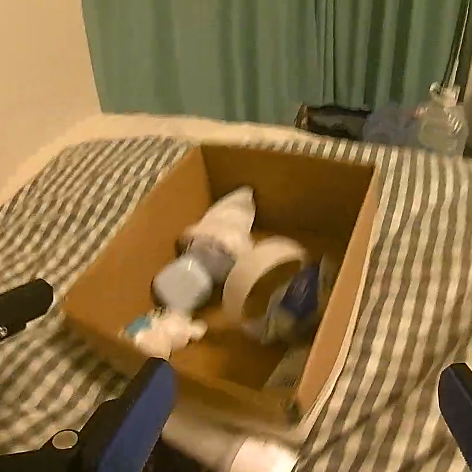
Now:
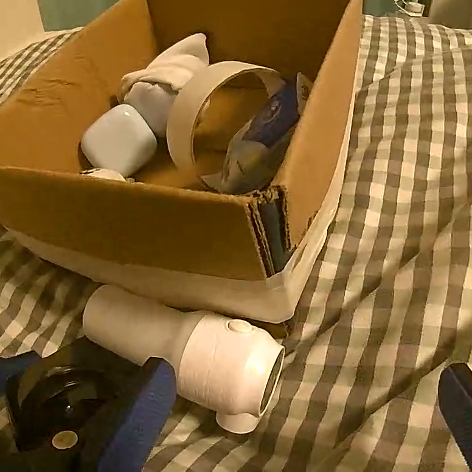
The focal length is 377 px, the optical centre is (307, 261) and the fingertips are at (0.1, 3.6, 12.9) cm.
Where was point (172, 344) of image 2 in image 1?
[225, 453]
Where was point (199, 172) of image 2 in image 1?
[246, 315]
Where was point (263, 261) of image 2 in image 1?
[287, 419]
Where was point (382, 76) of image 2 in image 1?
[397, 230]
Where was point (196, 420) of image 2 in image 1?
out of view
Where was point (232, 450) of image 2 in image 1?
out of view
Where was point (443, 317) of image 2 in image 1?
[405, 450]
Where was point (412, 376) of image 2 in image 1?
out of view
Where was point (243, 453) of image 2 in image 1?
out of view
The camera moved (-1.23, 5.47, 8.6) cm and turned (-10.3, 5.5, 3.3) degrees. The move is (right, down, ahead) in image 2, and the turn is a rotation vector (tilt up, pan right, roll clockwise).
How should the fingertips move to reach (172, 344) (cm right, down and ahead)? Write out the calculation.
Match in image 1: (225, 453)
Lens distortion: too large to triangulate
Estimated depth ≈ 14.9 cm
Right of the camera ≈ -5.7 cm
Down from the camera ≈ 3.5 cm
Offset = (right, down, depth) − fingertips = (-5.7, 3.5, 14.9) − (0.1, 3.6, 12.9) = (-5.8, -0.1, 2.0) cm
Between the fingers? no
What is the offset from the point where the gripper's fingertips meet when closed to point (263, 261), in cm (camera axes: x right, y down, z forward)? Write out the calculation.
Match in image 1: (287, 419)
Lens distortion: too large to triangulate
Estimated depth ≈ 11.9 cm
Right of the camera = (x − centre x) × depth ÷ focal length = (263 − 307) × 11.9 ÷ 377 = -1.4 cm
Down from the camera = (y − centre y) × depth ÷ focal length = (261 − 261) × 11.9 ÷ 377 = 0.0 cm
Offset = (right, down, depth) − fingertips = (-1.4, 0.0, 11.9) − (0.1, 3.6, 12.9) = (-1.5, -3.6, -1.0) cm
Between the fingers? no
